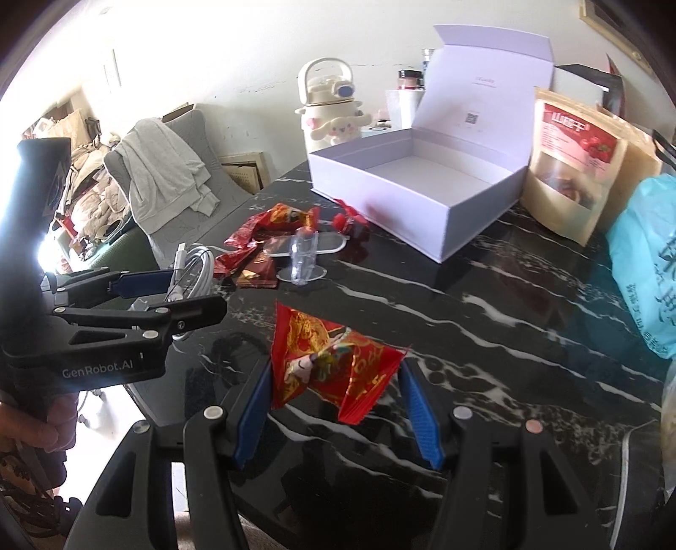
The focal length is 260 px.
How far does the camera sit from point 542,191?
0.238 meters

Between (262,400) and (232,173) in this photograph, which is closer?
(262,400)

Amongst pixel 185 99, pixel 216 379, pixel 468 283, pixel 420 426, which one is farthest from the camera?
pixel 185 99

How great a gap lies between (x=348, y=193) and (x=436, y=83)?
0.311m

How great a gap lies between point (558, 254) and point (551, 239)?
0.099 feet

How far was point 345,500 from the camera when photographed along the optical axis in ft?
0.371

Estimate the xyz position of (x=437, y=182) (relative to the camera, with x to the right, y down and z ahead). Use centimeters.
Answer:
(14.8, -16.1, 33.5)

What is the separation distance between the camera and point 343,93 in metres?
0.302

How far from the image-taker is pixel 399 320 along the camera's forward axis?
19.3 centimetres

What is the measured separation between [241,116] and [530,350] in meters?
1.085

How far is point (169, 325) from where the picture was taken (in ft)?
0.348

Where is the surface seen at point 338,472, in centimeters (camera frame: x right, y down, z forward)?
(0.1, 10.4, 12.5)

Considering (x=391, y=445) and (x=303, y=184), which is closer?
(x=391, y=445)

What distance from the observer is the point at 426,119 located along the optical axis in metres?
0.362

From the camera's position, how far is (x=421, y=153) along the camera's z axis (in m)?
0.404

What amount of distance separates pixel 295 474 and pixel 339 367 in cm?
8.5

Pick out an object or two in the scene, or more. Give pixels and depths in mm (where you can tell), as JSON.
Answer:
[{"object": "red candy packet", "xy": [330, 364], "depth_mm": 104}, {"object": "clear plastic stand", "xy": [304, 254]}]

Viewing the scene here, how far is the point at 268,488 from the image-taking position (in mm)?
121
